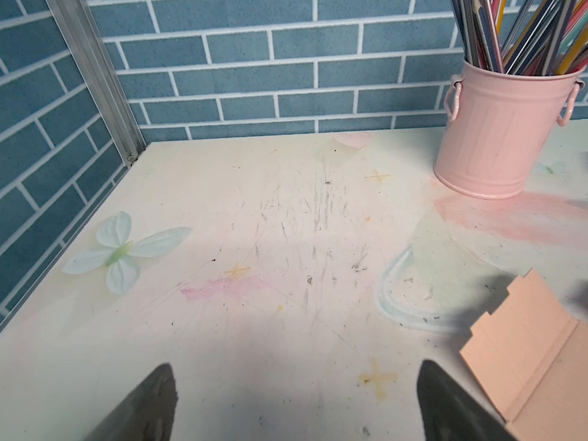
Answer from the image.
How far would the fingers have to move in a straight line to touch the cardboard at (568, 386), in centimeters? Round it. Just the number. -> 20
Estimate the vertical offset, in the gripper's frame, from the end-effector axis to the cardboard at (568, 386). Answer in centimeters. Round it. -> down by 8
